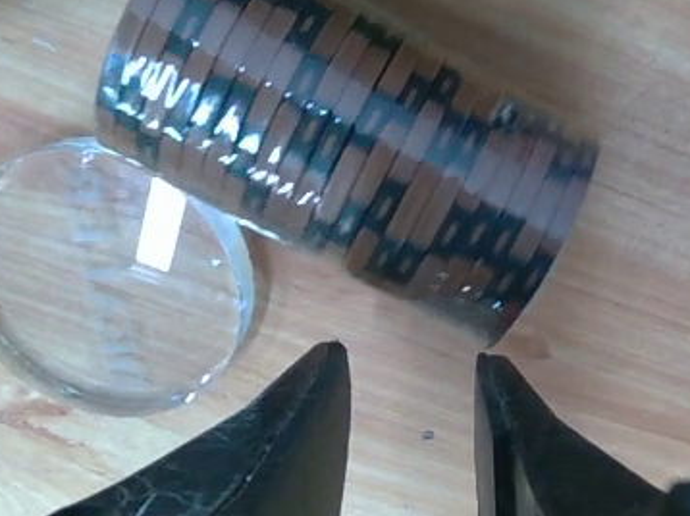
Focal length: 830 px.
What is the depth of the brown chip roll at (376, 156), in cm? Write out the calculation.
Actual size ≈ 7.1 cm
Edges: (124, 9), (554, 259)
Apparent size = √((554 − 124)² + (259 − 9)²) = 497 px
Depth = focal length × actual size ÷ apparent size = 830 × 7.1 ÷ 497 = 11.9 cm
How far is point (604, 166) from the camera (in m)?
0.15
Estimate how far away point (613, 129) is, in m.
0.15
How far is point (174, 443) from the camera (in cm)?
18.4
